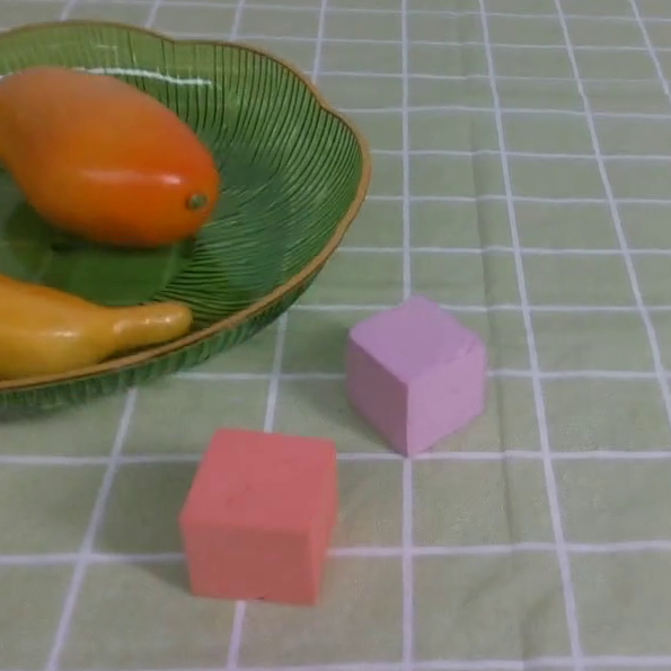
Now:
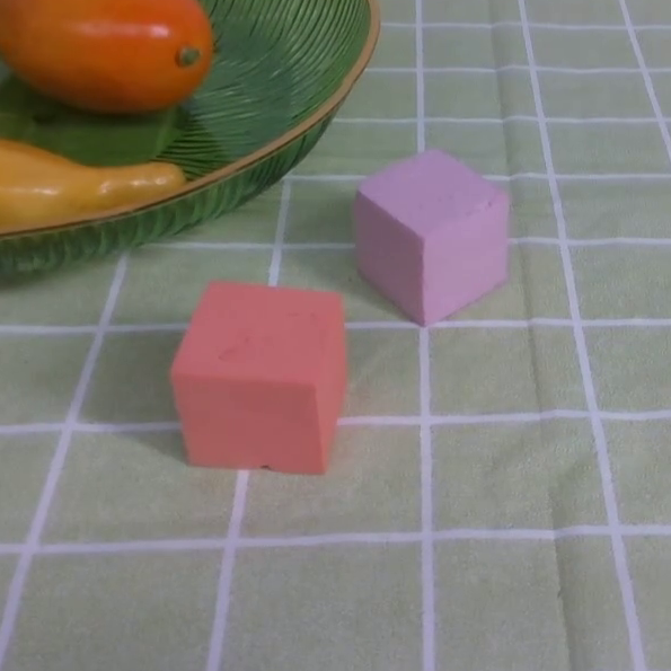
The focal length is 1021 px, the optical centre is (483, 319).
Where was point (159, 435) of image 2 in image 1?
[166, 566]
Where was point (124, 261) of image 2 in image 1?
[134, 392]
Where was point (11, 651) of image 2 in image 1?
out of view
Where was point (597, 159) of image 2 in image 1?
[567, 291]
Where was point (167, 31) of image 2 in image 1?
[179, 179]
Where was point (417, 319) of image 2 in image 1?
[401, 451]
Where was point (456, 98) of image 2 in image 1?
[439, 228]
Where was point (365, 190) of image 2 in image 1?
[356, 335]
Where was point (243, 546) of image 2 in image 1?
out of view
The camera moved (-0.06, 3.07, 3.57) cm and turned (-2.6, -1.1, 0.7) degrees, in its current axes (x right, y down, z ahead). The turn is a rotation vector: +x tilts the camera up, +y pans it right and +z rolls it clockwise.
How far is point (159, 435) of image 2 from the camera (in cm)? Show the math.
Match in image 1: (166, 566)
Lens distortion: small
Without the rotation = (166, 566) rotated by (2.6, 1.1, -0.7) degrees = (193, 520)
Shift in y = 520 - 435 = 85 px
Pixels from centre = 520 - 319 = 201 px
Depth = (focal length × move down - pixels from centre × move ahead) / shift = (1021 × 3.07 - 201 × 3.57) / 85 = (3134.47 - 717.57) / 85 = 2416.9 / 85 = 28.4 cm
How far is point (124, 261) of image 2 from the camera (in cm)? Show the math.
Match in image 1: (134, 392)
Lens distortion: small
Without the rotation = (134, 392) rotated by (2.6, 1.1, -0.7) degrees = (157, 349)
Shift in y = 349 - 261 = 88 px
Pixels from centre = 349 - 319 = 30 px
Depth = (focal length × move down - pixels from centre × move ahead) / shift = (1021 × 3.07 - 30 × 3.57) / 88 = (3134.47 - 107.1) / 88 = 3027.37 / 88 = 34.4 cm
